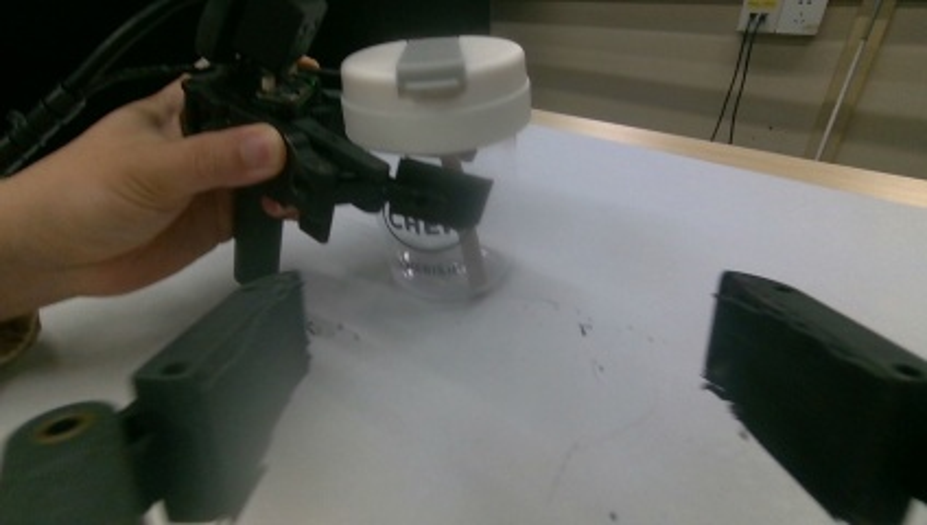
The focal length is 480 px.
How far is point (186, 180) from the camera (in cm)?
17.3
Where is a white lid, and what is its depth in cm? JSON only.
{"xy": [436, 92], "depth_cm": 17.5}
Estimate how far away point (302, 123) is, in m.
0.19
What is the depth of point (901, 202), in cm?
32.8
